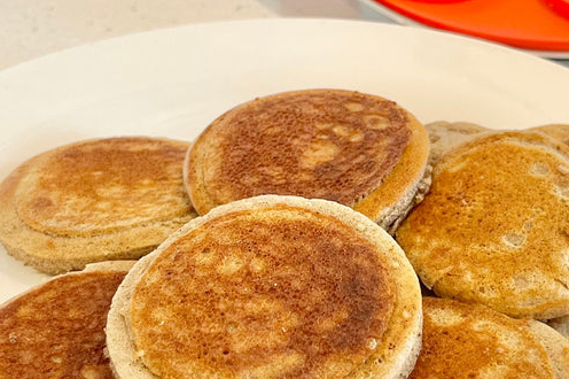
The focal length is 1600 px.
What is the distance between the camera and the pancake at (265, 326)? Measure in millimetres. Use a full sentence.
The camera is separated from the pancake at (265, 326) by 415 millimetres.
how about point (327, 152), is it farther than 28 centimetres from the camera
Yes
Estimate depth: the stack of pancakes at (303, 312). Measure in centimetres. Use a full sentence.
Looking through the camera, the stack of pancakes at (303, 312) is about 41.8 centimetres away.
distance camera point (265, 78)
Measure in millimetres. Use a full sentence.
The camera is separated from point (265, 78) by 530 millimetres.
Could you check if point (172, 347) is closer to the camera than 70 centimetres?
Yes
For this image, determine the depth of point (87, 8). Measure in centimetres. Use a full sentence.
From the lens, point (87, 8) is about 62.1 centimetres away.
